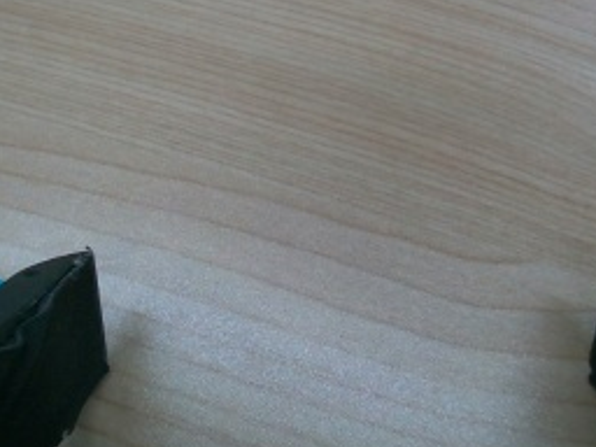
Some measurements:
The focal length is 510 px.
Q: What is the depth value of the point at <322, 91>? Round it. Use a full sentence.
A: The estimated depth of the point at <322, 91> from the camera is 13 cm.
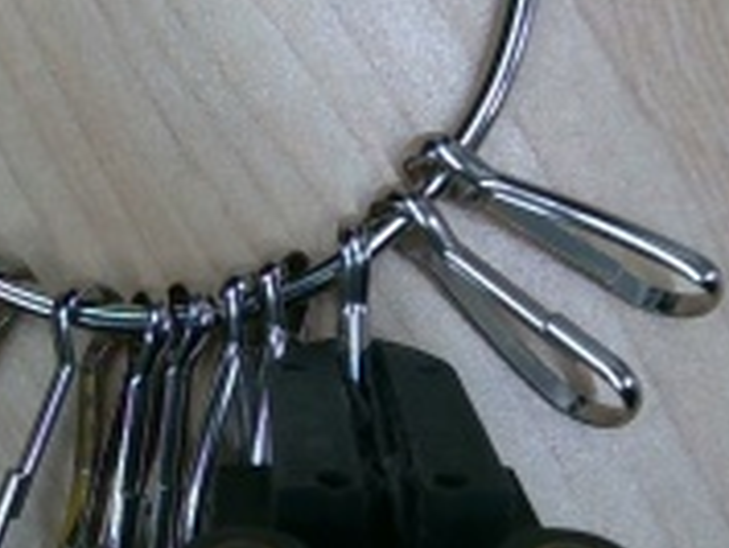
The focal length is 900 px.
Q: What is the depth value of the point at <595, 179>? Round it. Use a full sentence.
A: The estimated depth of the point at <595, 179> from the camera is 11 cm.
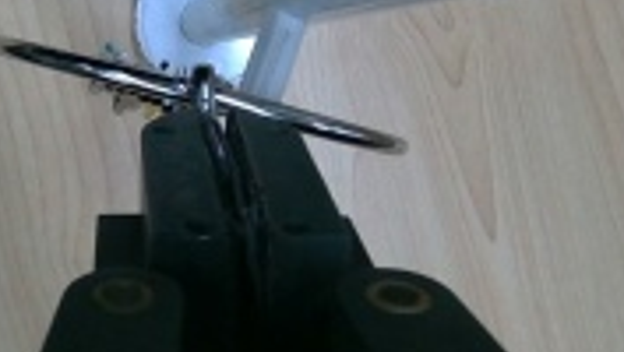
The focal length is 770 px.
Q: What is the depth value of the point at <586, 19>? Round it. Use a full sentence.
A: The estimated depth of the point at <586, 19> from the camera is 37 cm.
